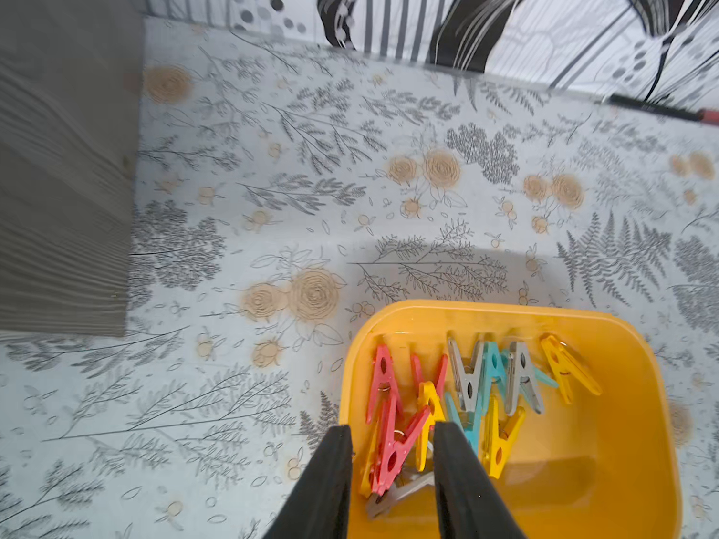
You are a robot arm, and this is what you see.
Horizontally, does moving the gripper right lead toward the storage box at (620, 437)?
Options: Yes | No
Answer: Yes
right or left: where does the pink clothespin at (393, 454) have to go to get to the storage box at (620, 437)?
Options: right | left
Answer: right
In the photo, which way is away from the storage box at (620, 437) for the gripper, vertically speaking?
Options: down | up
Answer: up
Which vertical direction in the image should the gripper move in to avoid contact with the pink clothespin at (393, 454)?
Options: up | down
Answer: up
